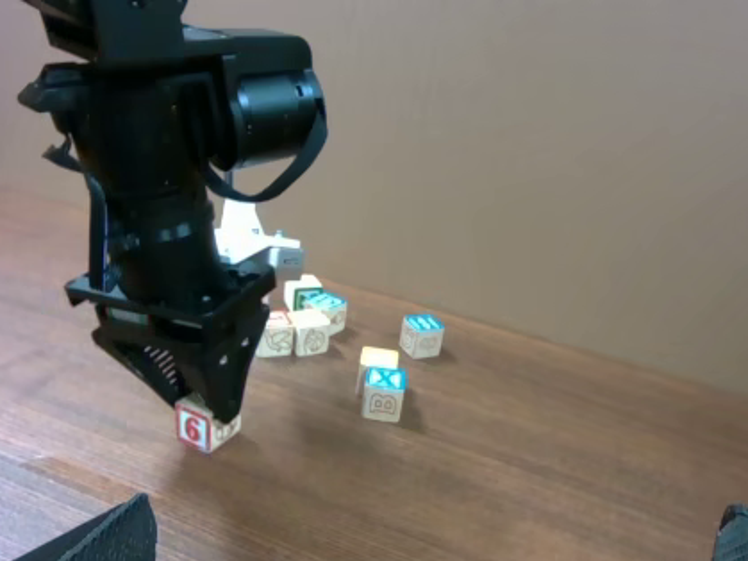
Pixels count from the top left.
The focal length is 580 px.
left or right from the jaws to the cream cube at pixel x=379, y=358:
left
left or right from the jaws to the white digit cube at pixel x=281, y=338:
left
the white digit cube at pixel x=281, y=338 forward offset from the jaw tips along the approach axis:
0.375 meters
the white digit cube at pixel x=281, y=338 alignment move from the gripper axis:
0.136 meters left, 0.151 meters down
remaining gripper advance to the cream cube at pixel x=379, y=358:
0.344 meters
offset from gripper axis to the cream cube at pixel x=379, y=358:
0.048 meters left, 0.153 meters down
